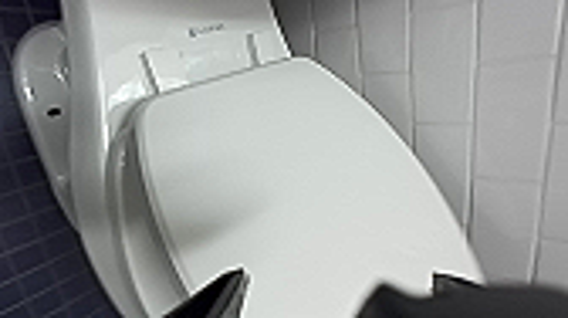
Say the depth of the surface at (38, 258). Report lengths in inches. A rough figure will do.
22 in from the camera.
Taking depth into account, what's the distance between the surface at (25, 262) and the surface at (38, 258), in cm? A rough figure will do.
Roughly 2 cm in a straight line.
